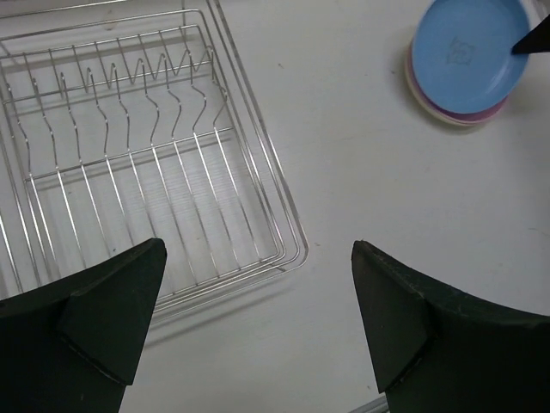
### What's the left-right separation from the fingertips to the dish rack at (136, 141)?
0.183 m to the left

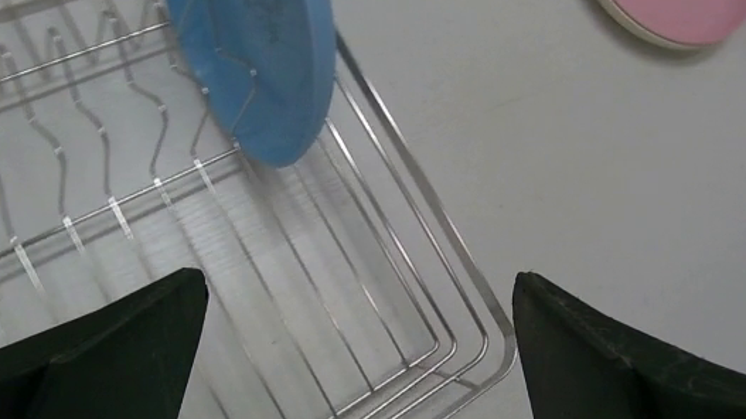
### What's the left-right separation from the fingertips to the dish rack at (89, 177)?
0.195 m to the left

